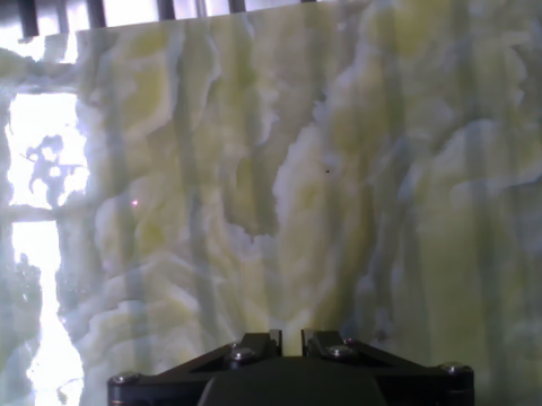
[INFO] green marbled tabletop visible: Y.
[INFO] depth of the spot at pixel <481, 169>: 27.5 cm.
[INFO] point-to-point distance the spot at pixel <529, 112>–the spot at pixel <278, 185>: 14.2 cm.
